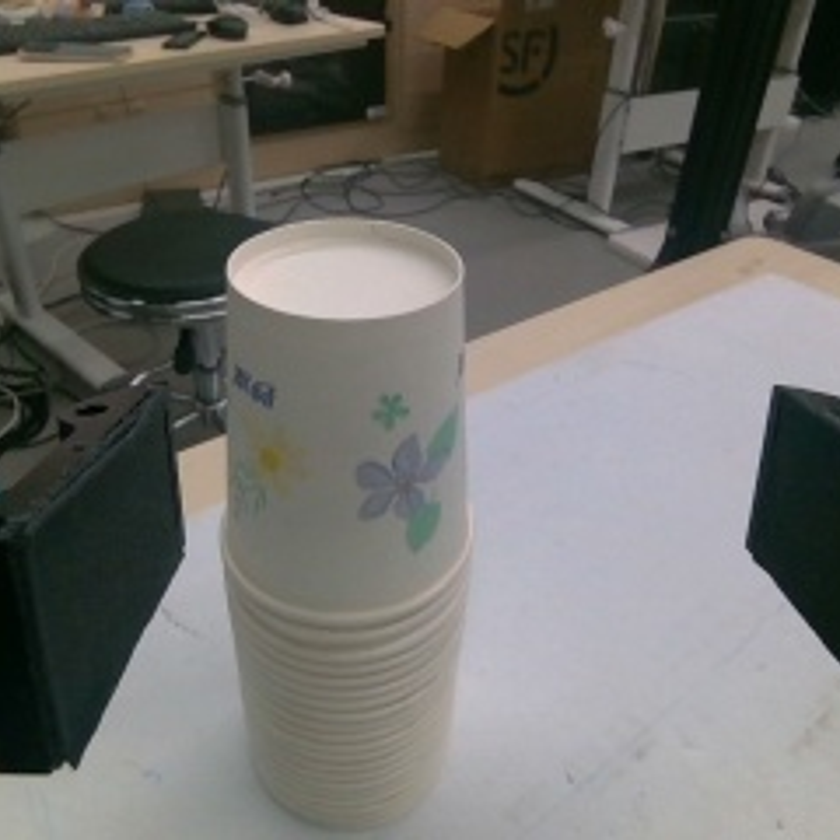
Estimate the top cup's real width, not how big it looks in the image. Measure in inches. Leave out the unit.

2.1

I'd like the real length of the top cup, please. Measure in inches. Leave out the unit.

3.8

